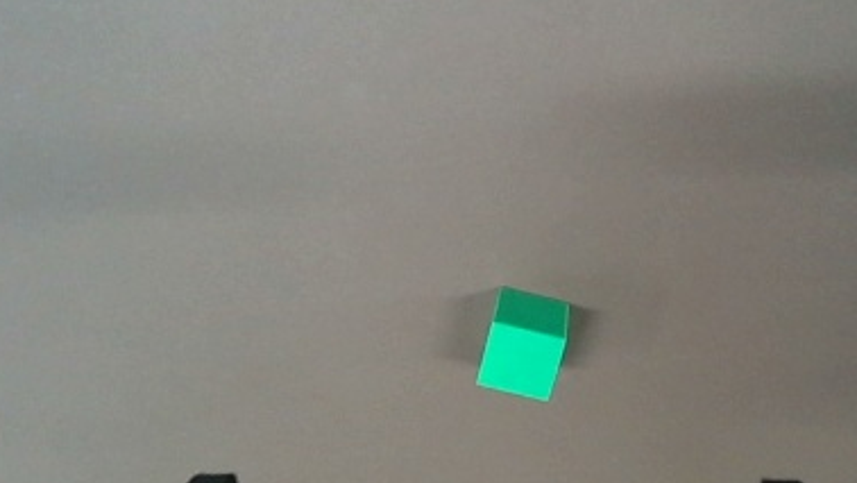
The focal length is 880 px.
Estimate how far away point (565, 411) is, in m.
0.45
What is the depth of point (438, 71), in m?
0.38
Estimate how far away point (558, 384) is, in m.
0.44
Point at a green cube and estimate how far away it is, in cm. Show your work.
Position in the image: (527, 345)
Edge pixels: (513, 394), (538, 295)
Apparent span = √((538 - 513)² + (394 - 295)²) = 102 px
True span ≈ 4.7 cm
Depth = focal length · true span / apparent span = 880 · 4.7 / 102 = 40.5 cm
